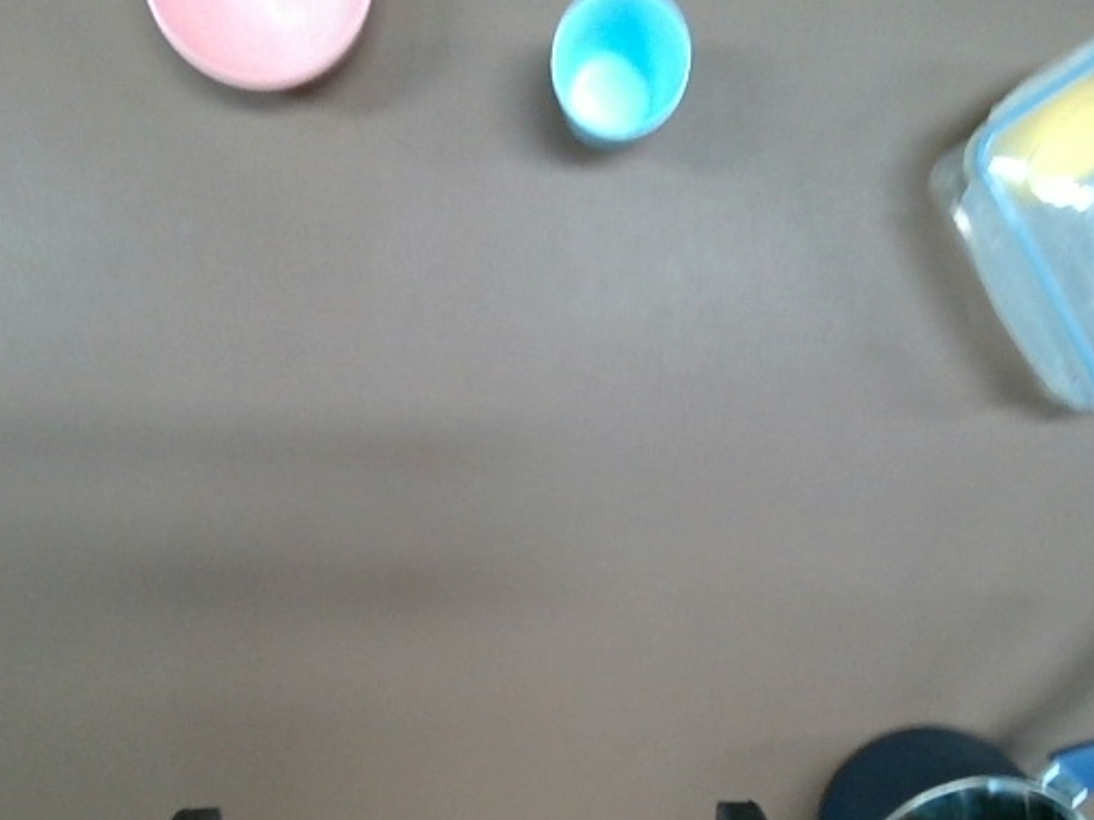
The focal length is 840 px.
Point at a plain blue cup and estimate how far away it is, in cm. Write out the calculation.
Location: (622, 42)
Opposite edges: (551, 67), (689, 67)
Span in pixels = 689 - 551 = 138 px
Real span ≈ 8.1 cm
Distance = focal length × real span / span in pixels = 840 × 8.1 / 138 = 49.3 cm
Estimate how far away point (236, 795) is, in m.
0.638
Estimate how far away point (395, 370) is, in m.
0.571
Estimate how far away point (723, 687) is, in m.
0.615
